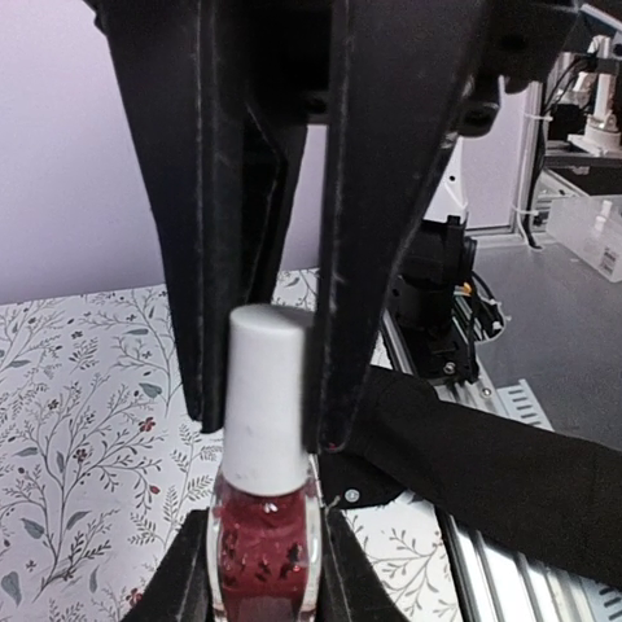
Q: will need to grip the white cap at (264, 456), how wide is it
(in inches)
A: 0.5 inches
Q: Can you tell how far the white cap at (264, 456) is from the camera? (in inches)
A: 2.8 inches
